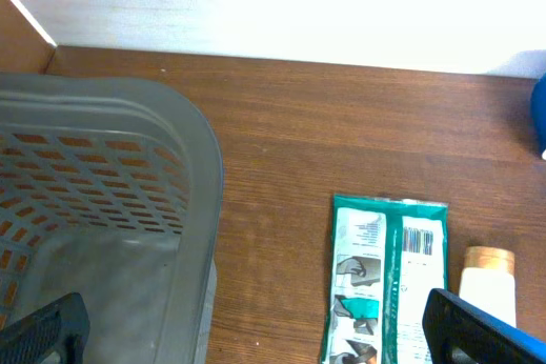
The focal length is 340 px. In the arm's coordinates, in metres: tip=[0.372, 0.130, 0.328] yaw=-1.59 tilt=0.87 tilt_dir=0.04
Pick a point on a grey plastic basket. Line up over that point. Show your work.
Grey plastic basket: at (71, 163)
Going straight down, the gripper lands at: (275, 332)
Gap right in the picture ≈ -0.154 m
Gap up in the picture ≈ 0.117 m
Picture right, in the arm's axes = (cos(yaw), sin(yaw)) = (cos(-1.59), sin(-1.59)) = (-0.019, -1.000)
Picture up, in the arm's axes = (-sin(yaw), cos(yaw)) = (1.000, -0.019)
Move = gap right · picture right + gap up · picture up = -0.154 · (-0.019, -1.000) + 0.117 · (1.000, -0.019) = (0.120, 0.152) m
New position = tip + move = (0.372, 0.130) + (0.120, 0.152) = (0.492, 0.282) m
Length of the move = √(0.120² + 0.152²) = 0.194 m
Lined up already (within 0.02 m)? 0.194 ≥ 0.02, so no
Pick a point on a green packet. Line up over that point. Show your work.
Green packet: at (388, 231)
Going straight down, the gripper lands at: (275, 332)
Gap right in the picture ≈ 0.143 m
Gap up in the picture ≈ 0.116 m
Picture right, in the arm's axes = (cos(yaw), sin(yaw)) = (cos(-1.59), sin(-1.59)) = (-0.019, -1.000)
Picture up, in the arm's axes = (-sin(yaw), cos(yaw)) = (1.000, -0.019)
Move = gap right · picture right + gap up · picture up = 0.143 · (-0.019, -1.000) + 0.116 · (1.000, -0.019) = (0.113, -0.145) m
New position = tip + move = (0.372, 0.130) + (0.113, -0.145) = (0.485, -0.015) m
Length of the move = √(0.113² + (-0.145)²) = 0.184 m
Lined up already (within 0.02 m)? 0.184 ≥ 0.02, so no
